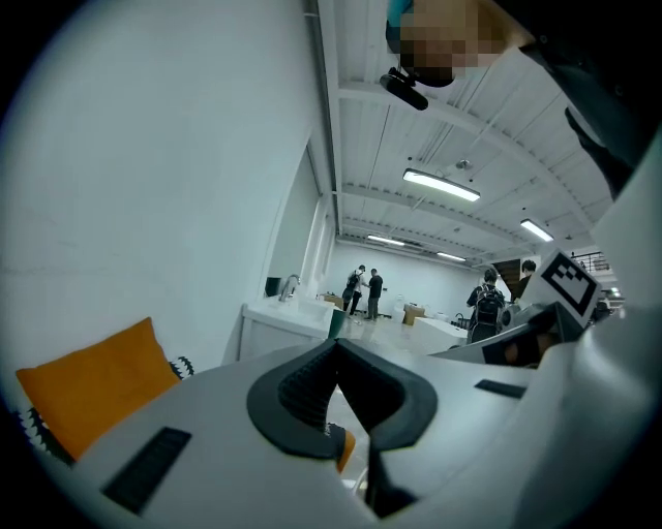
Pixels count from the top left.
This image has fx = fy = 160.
Q: depth of the surface at (281,337)
A: 0.79 meters
Q: What's the range from the camera to the surface at (410,312)?
A: 4.55 meters
Q: Give the depth of the surface at (313,190) relative to the camera.
A: 2.37 meters
